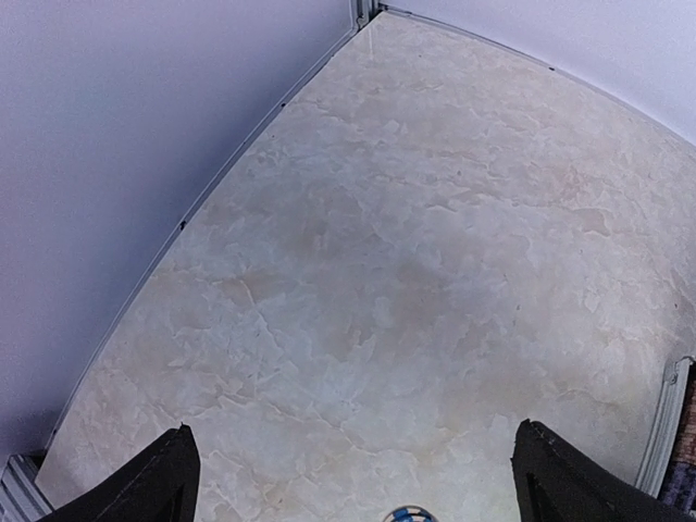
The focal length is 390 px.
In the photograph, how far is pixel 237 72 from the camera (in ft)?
1.129

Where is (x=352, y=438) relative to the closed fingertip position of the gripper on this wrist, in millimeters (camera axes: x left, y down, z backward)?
(-1, 78, -165)

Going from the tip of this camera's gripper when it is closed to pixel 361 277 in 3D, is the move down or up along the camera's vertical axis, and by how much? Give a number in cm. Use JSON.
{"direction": "up", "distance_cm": 3.8}

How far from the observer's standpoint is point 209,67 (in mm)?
309

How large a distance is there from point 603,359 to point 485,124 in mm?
250

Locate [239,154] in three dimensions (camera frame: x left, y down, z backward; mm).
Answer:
(111, -108, -370)

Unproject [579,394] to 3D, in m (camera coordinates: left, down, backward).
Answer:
(-0.181, 0.104, -0.253)

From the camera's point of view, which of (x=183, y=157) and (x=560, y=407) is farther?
(x=183, y=157)

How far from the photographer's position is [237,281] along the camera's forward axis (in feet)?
1.033

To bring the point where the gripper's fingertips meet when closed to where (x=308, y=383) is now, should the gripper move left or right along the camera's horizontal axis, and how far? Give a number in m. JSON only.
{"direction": "left", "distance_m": 0.032}

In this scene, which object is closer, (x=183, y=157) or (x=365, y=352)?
(x=365, y=352)

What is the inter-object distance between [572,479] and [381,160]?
320 mm

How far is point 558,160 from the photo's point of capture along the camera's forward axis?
1.103ft

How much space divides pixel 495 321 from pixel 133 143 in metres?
0.332

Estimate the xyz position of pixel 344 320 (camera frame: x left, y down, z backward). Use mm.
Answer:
(4, 45, -295)

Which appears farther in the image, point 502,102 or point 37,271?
point 502,102

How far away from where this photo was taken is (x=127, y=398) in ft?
0.923

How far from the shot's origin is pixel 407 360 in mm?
278

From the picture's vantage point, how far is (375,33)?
43.1 centimetres

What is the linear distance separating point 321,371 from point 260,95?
29.8cm

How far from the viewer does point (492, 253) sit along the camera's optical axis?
1.000 ft

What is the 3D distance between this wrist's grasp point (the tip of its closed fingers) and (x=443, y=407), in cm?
19.0

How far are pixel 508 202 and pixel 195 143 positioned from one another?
11.85 inches

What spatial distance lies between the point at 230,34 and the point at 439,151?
0.230 m

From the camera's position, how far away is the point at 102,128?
0.810 ft
